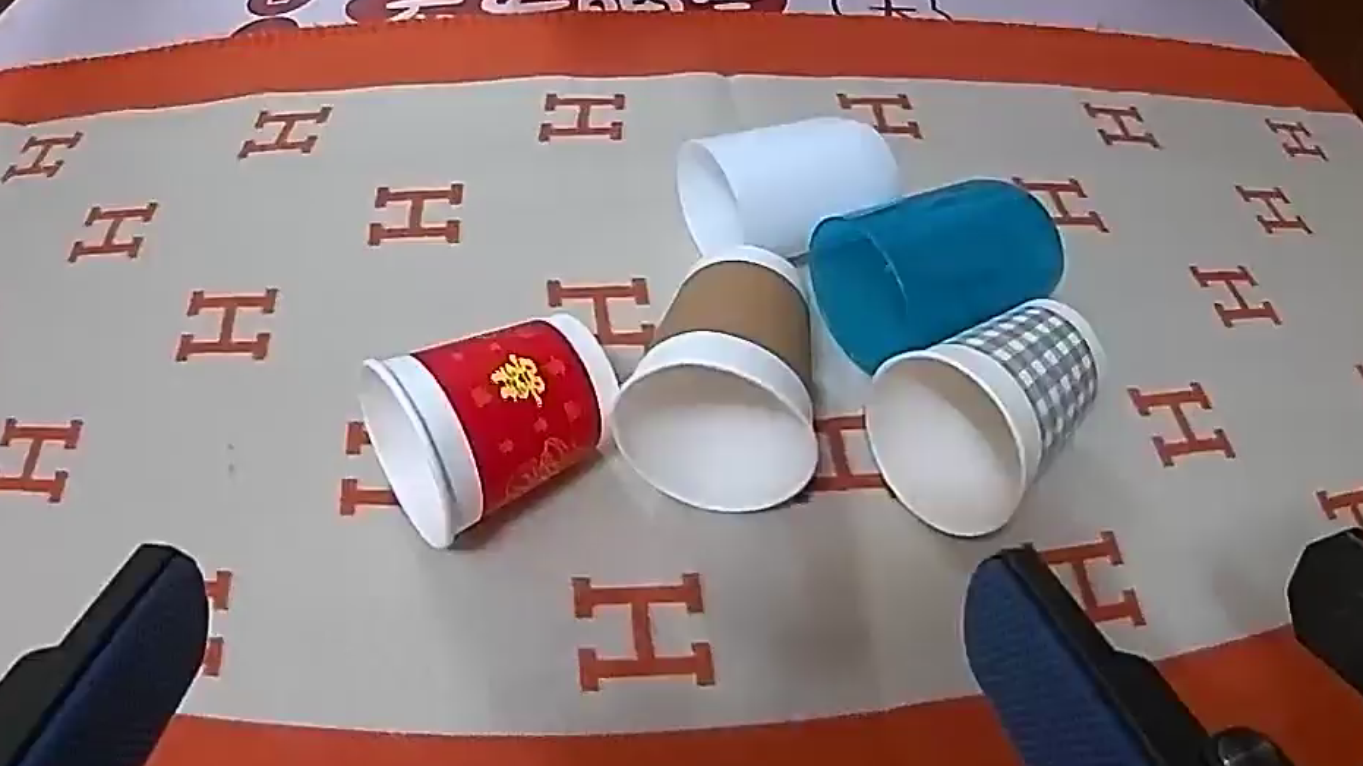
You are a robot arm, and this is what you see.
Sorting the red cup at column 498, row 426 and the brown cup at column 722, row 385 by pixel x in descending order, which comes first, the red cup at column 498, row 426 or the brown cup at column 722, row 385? The brown cup
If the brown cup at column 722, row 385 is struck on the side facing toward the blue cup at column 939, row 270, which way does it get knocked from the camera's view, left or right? Left
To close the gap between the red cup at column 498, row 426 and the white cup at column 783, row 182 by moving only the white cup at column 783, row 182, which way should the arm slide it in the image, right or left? Left
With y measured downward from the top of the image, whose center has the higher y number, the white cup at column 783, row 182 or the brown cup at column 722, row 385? The brown cup
